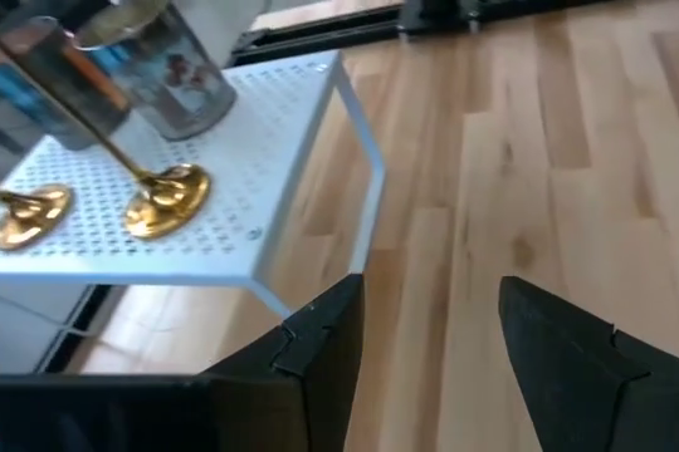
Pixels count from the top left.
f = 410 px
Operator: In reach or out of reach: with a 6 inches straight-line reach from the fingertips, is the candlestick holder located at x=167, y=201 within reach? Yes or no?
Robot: No
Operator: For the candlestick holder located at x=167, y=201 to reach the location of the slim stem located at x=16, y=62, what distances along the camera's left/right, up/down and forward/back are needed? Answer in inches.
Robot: Left by 5.6 inches, up by 4.5 inches, forward by 1.5 inches
